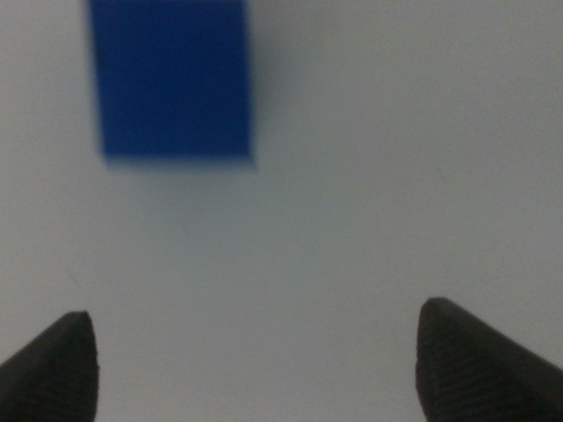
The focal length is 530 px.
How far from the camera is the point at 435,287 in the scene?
9.13 inches

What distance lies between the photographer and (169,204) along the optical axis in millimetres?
216

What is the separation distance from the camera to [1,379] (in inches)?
3.35

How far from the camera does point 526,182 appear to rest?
0.230 m

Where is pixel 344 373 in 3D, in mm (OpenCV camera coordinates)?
(27, 70, 233)

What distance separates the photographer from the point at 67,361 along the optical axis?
3.88 inches

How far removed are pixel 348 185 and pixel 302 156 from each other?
23mm

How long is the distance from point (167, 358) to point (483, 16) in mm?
191

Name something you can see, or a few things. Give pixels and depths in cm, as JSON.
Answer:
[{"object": "blue cube", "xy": [173, 80], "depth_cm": 16.6}]

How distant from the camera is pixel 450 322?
0.106 m

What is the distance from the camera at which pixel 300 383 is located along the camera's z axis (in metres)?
0.231

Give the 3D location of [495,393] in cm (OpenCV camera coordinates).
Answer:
(3.5, 3.0, 9.1)

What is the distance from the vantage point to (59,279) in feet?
0.705

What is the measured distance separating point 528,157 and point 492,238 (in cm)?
3.6

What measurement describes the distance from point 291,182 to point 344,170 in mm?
22
